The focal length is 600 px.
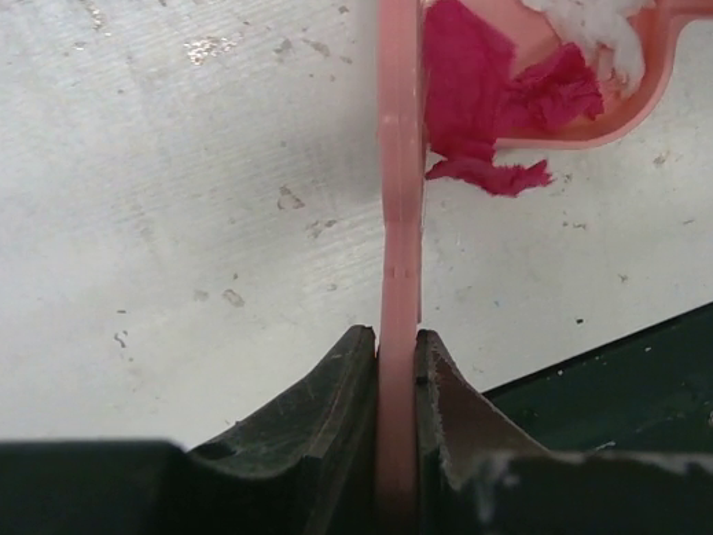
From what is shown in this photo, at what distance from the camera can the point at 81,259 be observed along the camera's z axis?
1.012ft

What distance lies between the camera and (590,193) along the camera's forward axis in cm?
31.8

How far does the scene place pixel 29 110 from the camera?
0.286 metres

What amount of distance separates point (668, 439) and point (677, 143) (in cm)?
19.1

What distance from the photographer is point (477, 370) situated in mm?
344

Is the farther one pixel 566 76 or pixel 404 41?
pixel 566 76

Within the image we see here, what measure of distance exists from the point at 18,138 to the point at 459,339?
24.2 cm

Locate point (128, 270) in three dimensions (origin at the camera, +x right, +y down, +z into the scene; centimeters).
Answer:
(-11.3, 0.1, 31.2)

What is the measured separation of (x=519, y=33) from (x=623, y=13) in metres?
0.044

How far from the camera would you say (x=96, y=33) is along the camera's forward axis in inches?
10.98

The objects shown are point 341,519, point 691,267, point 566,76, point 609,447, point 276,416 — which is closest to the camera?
point 341,519

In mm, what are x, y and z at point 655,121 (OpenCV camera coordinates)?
(164, -80, 309)

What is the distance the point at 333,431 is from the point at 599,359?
1.012ft

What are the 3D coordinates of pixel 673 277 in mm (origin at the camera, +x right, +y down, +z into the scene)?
(190, 6, 337)

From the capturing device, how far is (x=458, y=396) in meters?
0.095

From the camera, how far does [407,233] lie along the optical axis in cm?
14.3

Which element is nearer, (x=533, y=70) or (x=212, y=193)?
(x=533, y=70)

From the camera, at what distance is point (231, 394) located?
33.6 centimetres

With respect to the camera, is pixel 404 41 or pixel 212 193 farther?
pixel 212 193

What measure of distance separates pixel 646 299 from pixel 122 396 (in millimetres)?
303

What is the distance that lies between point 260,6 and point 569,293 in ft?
0.730

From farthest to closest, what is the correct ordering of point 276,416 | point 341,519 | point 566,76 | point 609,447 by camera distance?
point 609,447 > point 566,76 > point 276,416 > point 341,519

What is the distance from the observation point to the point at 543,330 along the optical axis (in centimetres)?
34.0
